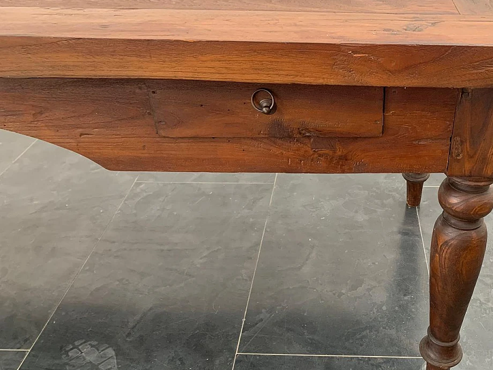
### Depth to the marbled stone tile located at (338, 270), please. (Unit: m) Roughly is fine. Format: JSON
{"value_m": 2.4}

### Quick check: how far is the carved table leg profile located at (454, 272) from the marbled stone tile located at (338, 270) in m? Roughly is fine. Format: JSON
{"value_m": 0.7}

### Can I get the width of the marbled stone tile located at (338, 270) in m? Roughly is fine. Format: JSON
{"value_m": 0.6}

